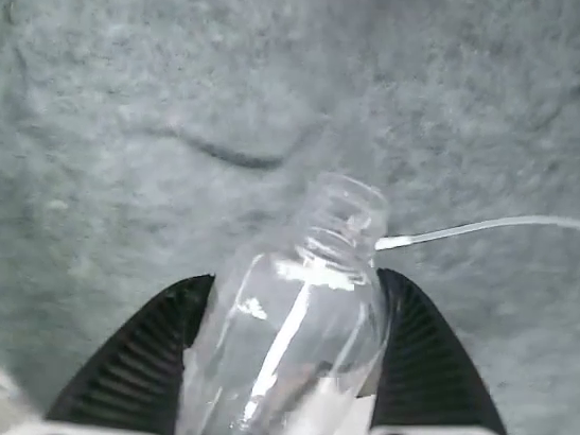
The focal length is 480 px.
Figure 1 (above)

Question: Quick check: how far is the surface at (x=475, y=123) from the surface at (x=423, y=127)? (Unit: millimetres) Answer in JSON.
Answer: {"estimate_mm": 21}

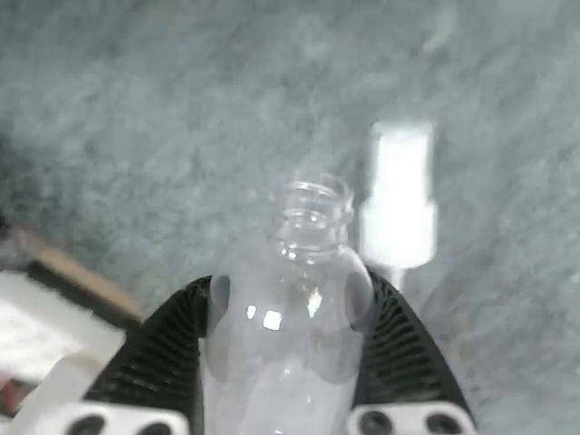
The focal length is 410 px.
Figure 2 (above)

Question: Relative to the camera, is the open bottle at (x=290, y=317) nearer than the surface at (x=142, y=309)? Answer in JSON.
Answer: {"estimate": true}

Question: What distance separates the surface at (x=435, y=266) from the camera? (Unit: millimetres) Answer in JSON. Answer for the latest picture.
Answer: {"estimate_mm": 148}

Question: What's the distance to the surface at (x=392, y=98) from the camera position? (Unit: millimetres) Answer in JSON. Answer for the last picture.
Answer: {"estimate_mm": 120}

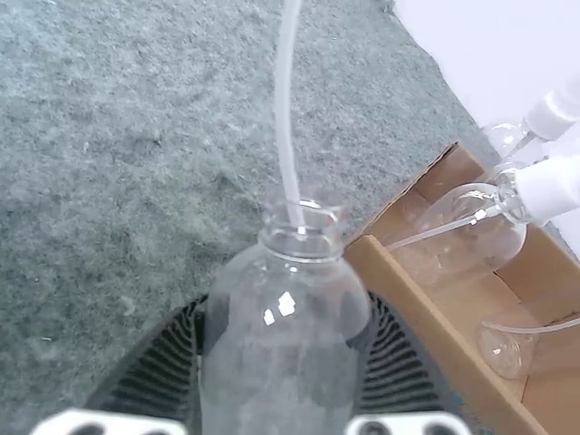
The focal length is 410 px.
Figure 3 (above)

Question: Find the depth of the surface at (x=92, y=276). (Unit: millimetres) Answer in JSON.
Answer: {"estimate_mm": 169}

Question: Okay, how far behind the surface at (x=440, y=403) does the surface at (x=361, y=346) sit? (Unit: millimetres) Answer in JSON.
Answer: {"estimate_mm": 24}

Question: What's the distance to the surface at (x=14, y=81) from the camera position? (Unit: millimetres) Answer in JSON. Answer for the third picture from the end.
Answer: {"estimate_mm": 196}

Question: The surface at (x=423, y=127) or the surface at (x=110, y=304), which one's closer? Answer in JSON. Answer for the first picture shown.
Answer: {"estimate": "surface at (x=423, y=127)"}

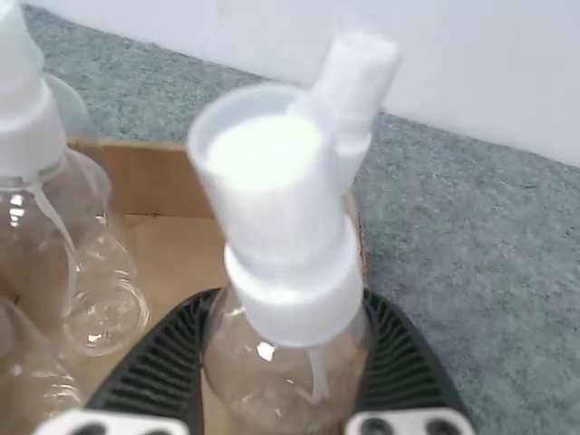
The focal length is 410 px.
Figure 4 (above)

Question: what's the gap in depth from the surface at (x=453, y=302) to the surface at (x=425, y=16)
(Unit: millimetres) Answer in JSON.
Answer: {"estimate_mm": 49}

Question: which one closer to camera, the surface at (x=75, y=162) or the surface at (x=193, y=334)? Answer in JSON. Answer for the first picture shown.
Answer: {"estimate": "surface at (x=193, y=334)"}

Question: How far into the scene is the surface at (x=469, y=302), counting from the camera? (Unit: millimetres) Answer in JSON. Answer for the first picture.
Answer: {"estimate_mm": 234}

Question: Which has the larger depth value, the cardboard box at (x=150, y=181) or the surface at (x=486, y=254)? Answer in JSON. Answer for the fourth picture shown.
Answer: {"estimate": "surface at (x=486, y=254)"}

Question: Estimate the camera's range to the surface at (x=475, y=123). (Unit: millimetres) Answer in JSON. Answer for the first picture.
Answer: {"estimate_mm": 197}

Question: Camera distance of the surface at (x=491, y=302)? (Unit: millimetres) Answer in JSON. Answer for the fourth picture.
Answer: {"estimate_mm": 229}

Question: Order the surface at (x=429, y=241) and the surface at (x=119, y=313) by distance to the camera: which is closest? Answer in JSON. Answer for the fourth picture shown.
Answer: {"estimate": "surface at (x=119, y=313)"}

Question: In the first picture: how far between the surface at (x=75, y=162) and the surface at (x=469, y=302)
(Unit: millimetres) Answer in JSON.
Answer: {"estimate_mm": 193}

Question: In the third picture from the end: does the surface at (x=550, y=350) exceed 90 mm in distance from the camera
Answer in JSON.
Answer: {"estimate": true}

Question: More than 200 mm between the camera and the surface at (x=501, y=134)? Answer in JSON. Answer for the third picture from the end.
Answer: {"estimate": false}

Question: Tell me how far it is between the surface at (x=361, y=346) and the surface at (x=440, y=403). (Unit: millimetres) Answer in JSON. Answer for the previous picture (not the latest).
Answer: {"estimate_mm": 27}

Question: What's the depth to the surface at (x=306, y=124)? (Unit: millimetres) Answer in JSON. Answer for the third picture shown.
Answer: {"estimate_mm": 285}

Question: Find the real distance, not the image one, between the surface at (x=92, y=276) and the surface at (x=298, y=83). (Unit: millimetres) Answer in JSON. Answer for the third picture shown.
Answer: {"estimate_mm": 201}

